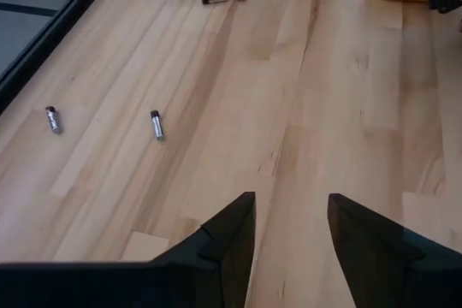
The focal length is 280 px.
[request] Was the camera aimed too far left to have the silver-and-black battery at (52, 114) centred?
[reply] No
[request] Would at least one of these be false in the camera view: 'the silver-and-black battery at (52, 114) is left of the gripper', 'the gripper is right of the silver-and-black battery at (52, 114)'?
[reply] No
